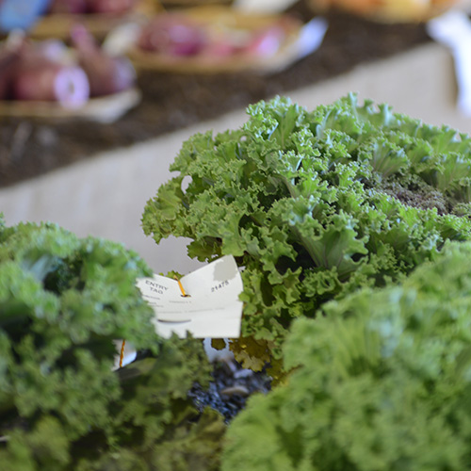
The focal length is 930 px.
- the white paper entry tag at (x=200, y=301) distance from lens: 70.0 centimetres
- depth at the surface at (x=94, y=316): 57.5 centimetres
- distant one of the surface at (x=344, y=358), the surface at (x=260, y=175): the surface at (x=260, y=175)
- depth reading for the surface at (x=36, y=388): 56.9 centimetres
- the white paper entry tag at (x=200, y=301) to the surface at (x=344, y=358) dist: 17.3 centimetres
